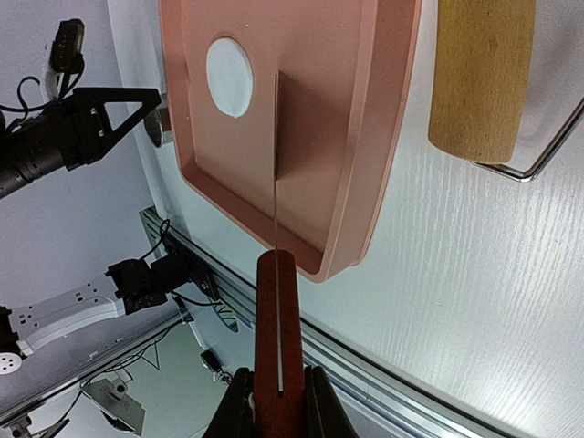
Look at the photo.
How far away from the viewer does the wooden rolling pin at (x=481, y=78) sit (inches)?
3.6

Looking at this photo, what's the depth of pixel (x=156, y=170) (inches)?
21.3

Distance of pixel (x=247, y=88) from the lens (inches)?
8.7

need distance the wooden rolling pin at (x=481, y=78) to pixel (x=247, y=88)
Give it in inches.
6.7

Is pixel (x=471, y=230) nearer than 9.9 in to the camera or not?
yes

Straight-line distance, pixel (x=534, y=297) to pixel (x=228, y=205) (inches)?
10.3

